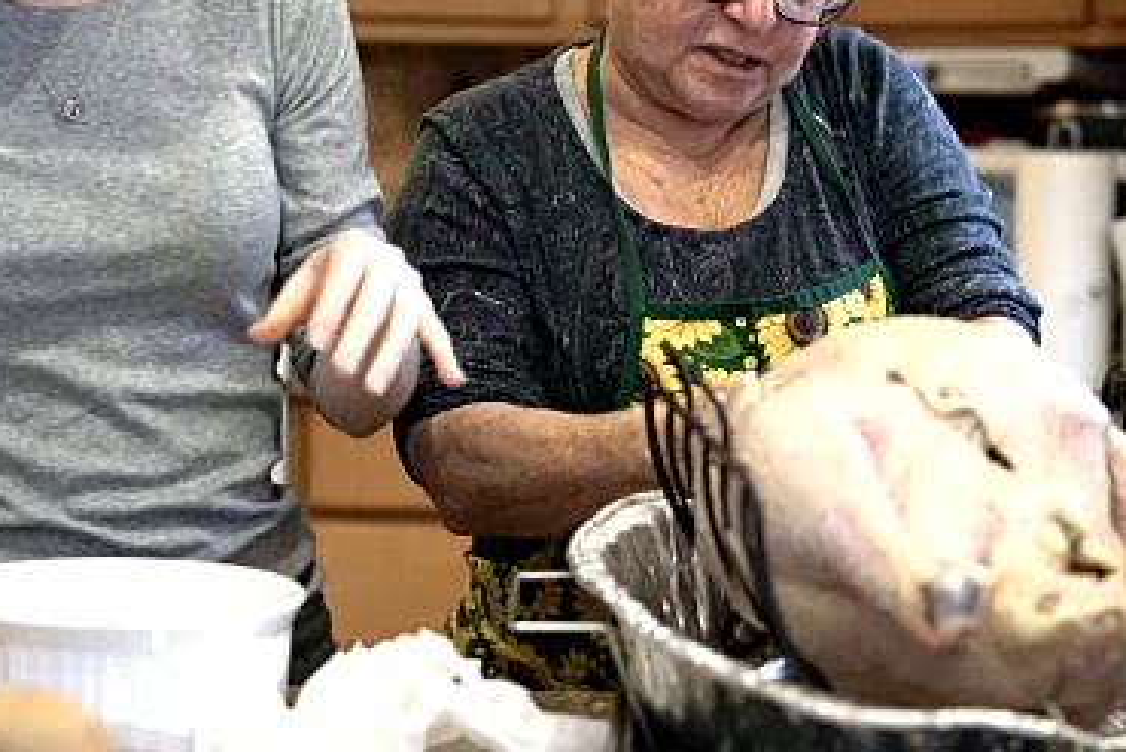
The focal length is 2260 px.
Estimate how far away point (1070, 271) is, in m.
3.012
